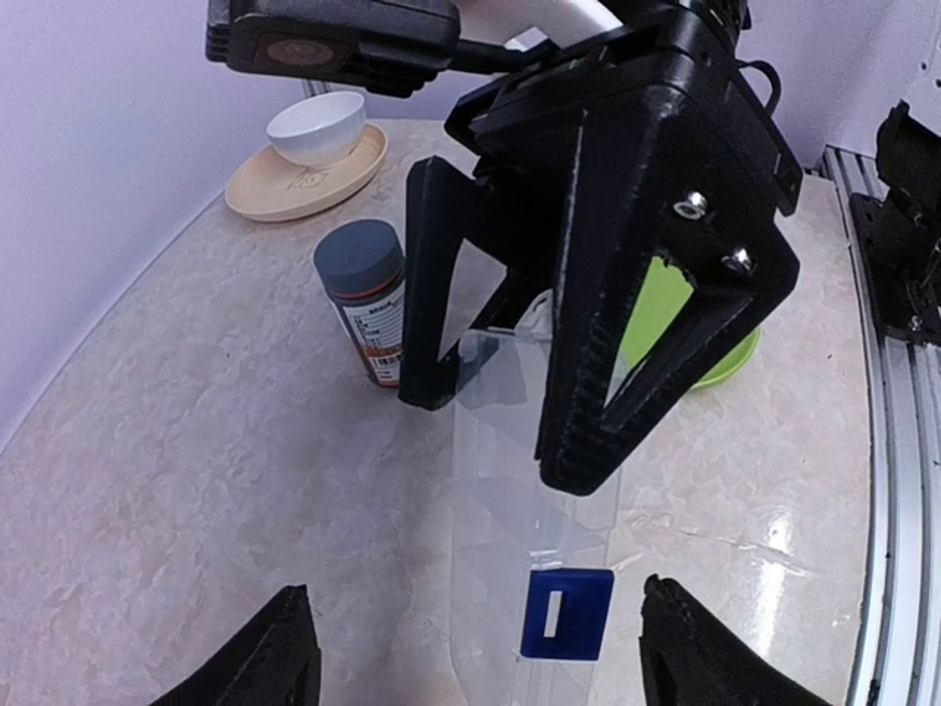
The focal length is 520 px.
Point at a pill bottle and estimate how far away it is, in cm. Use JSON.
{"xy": [360, 258], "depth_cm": 28.5}
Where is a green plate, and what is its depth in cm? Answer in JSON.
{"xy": [665, 293], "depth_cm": 37.0}
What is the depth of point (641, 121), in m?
0.083
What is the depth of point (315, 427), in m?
0.347
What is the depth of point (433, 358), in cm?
16.2
